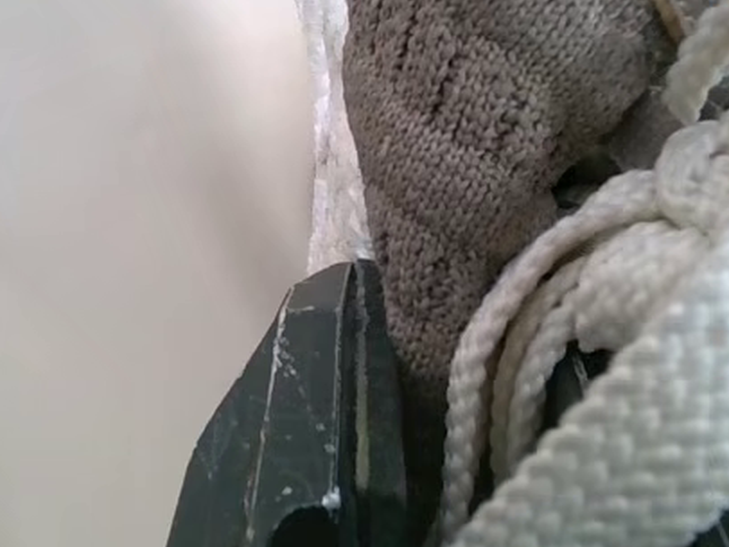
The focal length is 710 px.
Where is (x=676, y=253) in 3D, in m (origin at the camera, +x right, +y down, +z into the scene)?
(0.026, -0.002, 0.058)

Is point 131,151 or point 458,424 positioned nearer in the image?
point 458,424

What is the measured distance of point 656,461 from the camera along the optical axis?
0.186 ft

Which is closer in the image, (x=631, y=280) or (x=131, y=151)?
(x=631, y=280)

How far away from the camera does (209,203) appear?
260mm

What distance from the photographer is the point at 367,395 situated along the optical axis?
66mm

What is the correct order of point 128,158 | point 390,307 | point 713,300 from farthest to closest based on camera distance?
point 128,158 → point 390,307 → point 713,300

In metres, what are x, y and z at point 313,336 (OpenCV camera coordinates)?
(-0.005, 0.006, 0.070)

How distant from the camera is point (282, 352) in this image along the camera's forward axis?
0.229 feet

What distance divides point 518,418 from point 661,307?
0.017m

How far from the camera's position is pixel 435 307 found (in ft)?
0.250

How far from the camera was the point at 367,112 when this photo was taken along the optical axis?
3.03 inches

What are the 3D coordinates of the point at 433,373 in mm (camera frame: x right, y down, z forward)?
(7, 10, 75)

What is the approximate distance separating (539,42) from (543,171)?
1.3cm

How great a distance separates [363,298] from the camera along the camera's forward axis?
7.7 centimetres

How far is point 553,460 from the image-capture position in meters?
0.058

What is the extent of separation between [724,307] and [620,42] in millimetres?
26

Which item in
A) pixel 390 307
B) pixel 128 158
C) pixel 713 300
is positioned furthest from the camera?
pixel 128 158

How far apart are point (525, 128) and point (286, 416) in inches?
1.40

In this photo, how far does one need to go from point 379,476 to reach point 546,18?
44 millimetres

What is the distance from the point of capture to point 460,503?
0.225ft
